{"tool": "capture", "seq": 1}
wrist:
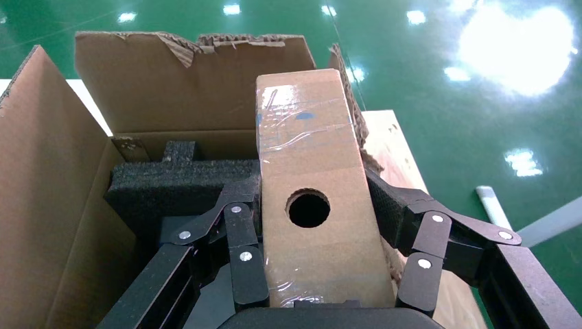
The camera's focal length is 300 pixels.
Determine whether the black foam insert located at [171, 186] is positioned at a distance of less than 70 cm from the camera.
Yes.

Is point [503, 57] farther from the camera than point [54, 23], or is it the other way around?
Point [503, 57].

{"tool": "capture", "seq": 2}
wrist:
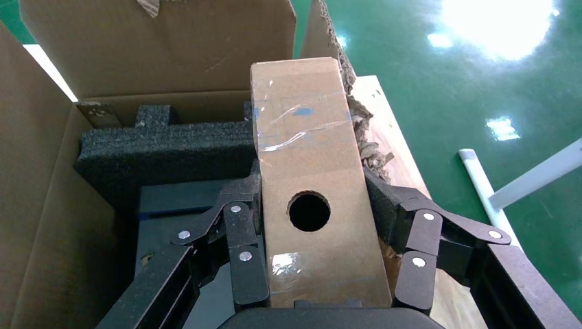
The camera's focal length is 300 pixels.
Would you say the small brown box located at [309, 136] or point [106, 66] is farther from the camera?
Point [106, 66].

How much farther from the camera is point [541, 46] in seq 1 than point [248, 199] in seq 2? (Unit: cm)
200 cm.

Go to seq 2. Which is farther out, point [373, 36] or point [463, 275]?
Point [373, 36].

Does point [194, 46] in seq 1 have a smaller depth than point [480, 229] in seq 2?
No.

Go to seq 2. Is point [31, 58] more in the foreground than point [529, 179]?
Yes.

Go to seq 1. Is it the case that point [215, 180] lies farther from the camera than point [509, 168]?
No.

